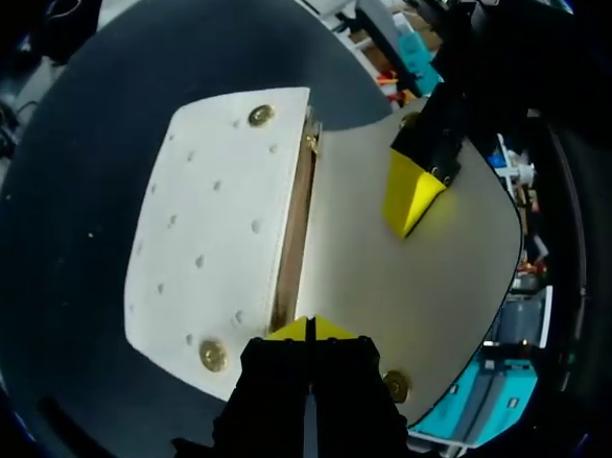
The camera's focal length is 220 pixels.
Which is closer to where the photo was taken from, the spot at (161, 112) or the spot at (348, 151)?
The spot at (348, 151) is closest.
The spot at (393, 200) — depth?
Approximately 11.0 cm.
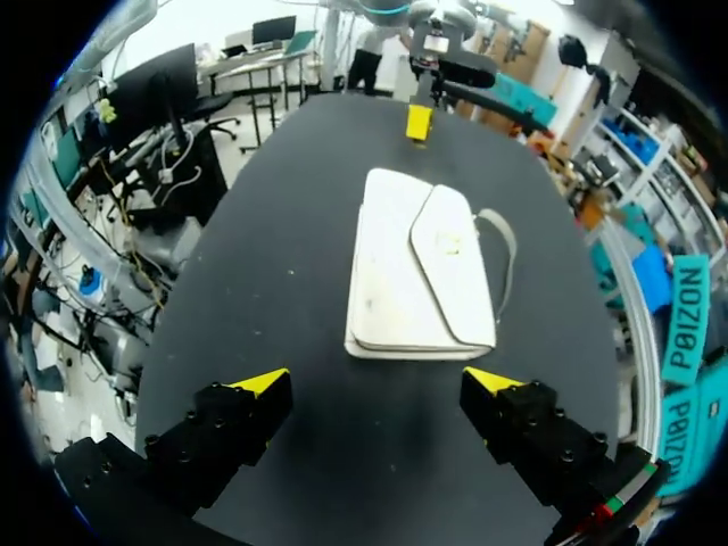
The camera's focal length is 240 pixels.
Which is closer to where the photo was taken from, the spot at (563, 329) or the spot at (398, 81)?
The spot at (563, 329) is closest.
The spot at (236, 130) — depth?
Approximately 174.5 cm.
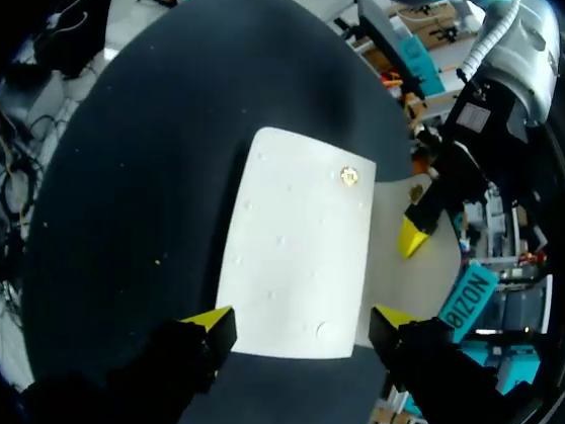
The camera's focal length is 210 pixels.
The spot at (299, 274) — depth?
Approximately 16.9 cm.
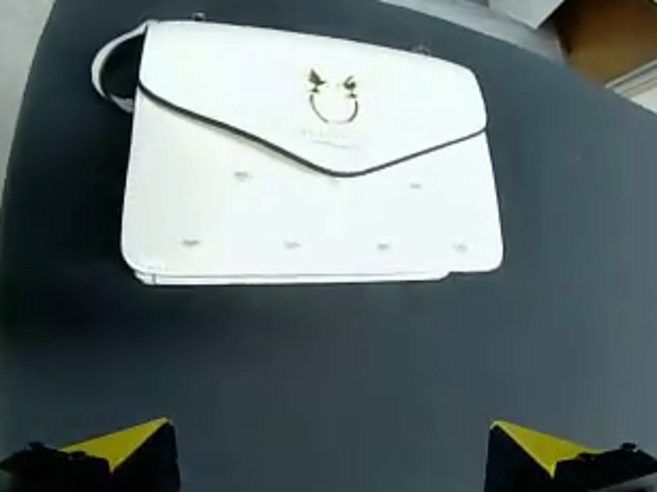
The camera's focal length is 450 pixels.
The spot at (533, 490) — depth?
Approximately 8.0 cm.
